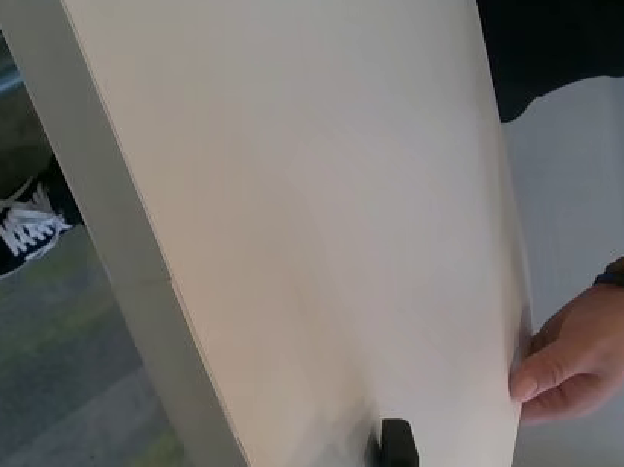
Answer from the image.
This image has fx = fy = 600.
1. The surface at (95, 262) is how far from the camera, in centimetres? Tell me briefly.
The surface at (95, 262) sits about 110.9 centimeters away.
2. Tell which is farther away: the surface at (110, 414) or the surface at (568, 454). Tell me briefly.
The surface at (568, 454) is further away.
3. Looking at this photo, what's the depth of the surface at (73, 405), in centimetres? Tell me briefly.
Looks like 100.7 centimeters.
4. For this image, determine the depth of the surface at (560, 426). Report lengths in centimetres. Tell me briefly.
Estimated at 135.3 centimeters.
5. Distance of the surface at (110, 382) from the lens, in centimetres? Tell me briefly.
About 109.0 centimeters.
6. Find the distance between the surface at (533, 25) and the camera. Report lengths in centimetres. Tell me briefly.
I'd say 59.1 centimeters.
